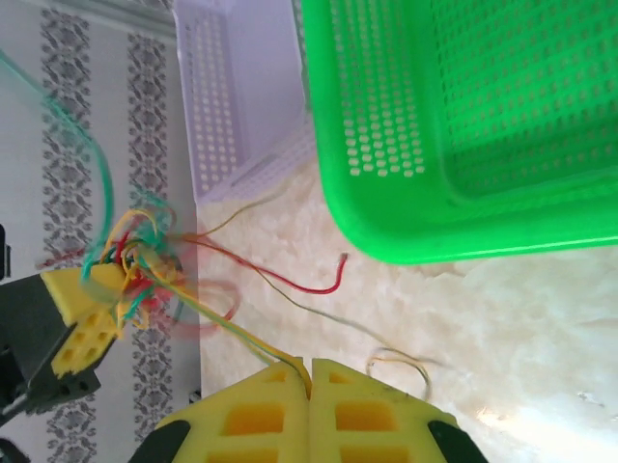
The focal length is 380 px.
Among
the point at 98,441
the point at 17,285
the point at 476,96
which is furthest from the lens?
the point at 98,441

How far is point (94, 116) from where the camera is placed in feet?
2.20

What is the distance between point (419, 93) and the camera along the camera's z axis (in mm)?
301

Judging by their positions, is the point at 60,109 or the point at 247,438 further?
the point at 60,109

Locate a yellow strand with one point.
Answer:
(239, 333)

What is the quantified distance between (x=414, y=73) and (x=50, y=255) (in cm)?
62.8

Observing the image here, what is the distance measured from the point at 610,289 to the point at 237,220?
1.533 feet

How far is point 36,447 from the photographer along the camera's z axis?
1.970 ft

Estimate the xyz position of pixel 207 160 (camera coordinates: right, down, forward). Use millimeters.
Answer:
(-140, -103, 519)

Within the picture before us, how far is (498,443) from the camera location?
0.27m

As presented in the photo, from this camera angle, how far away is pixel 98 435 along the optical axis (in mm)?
656

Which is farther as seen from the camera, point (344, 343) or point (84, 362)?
point (344, 343)

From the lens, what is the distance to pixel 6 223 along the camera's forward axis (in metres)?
0.59

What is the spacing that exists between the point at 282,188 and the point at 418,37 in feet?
0.78

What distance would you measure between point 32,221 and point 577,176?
72.3 centimetres

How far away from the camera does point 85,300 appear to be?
202 mm

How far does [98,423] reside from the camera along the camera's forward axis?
65.6cm

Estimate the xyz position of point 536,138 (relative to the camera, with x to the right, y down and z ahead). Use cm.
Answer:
(14.8, -6.3, 24.5)

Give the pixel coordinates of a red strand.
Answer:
[322, 291]
